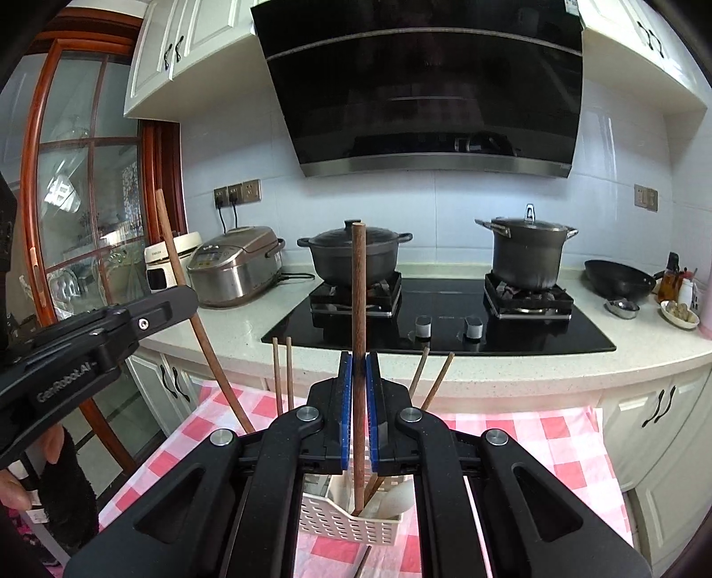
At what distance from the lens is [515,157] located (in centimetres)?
66.1

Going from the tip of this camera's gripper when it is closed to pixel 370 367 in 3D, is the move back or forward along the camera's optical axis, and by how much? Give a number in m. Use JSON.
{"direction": "back", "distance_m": 0.019}

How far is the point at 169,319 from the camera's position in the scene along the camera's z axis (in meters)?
0.120

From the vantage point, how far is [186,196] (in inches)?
43.74

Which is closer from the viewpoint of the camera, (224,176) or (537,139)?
(537,139)

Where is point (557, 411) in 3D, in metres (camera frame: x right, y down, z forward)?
(0.389, 0.228, 0.393)

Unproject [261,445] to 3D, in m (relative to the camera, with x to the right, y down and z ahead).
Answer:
(-0.026, 0.041, 0.063)

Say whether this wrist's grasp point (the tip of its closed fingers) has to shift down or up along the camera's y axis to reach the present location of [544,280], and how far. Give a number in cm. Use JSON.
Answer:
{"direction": "up", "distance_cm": 6.8}

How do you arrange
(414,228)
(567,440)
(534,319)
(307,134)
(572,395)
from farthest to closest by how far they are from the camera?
(414,228) > (307,134) > (534,319) > (572,395) > (567,440)

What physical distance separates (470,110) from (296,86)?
0.494 m

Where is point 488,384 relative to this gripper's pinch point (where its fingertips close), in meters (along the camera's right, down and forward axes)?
(0.213, 0.113, 0.270)

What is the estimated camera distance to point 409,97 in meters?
0.597

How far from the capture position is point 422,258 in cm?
96.0

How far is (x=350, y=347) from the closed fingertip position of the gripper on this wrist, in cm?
40.8

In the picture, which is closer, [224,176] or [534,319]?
[534,319]

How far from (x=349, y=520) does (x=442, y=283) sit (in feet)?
2.418

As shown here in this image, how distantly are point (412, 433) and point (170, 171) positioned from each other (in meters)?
1.484

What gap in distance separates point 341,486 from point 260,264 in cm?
73.0

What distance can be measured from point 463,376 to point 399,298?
360 millimetres

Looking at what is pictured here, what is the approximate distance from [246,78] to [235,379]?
3.400 ft

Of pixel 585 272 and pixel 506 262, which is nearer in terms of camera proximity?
pixel 506 262

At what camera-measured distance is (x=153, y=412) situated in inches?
33.85

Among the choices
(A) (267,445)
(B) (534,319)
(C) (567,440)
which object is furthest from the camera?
(B) (534,319)

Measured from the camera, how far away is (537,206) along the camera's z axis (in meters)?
0.785

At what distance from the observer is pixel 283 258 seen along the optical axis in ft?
3.595

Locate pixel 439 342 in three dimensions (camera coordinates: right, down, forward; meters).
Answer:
(0.162, 0.095, 0.522)

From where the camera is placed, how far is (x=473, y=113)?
0.591 m
